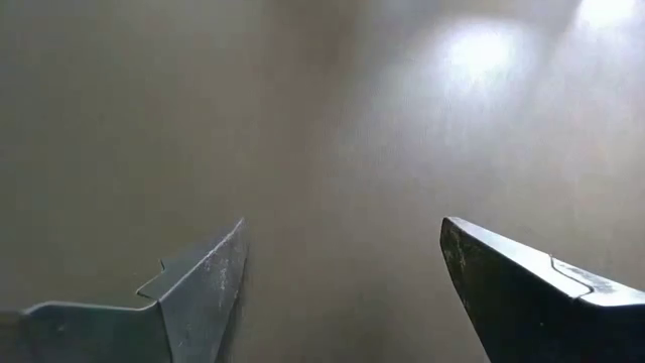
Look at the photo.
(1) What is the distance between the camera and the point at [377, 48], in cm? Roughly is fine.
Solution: 20
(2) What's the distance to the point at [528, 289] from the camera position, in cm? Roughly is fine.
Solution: 7
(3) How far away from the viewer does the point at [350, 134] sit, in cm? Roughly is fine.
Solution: 15
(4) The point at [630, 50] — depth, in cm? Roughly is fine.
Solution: 25
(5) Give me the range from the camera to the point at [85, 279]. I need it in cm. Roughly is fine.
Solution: 10
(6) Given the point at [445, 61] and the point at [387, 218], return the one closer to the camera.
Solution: point at [387, 218]
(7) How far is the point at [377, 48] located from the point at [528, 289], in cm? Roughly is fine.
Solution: 17
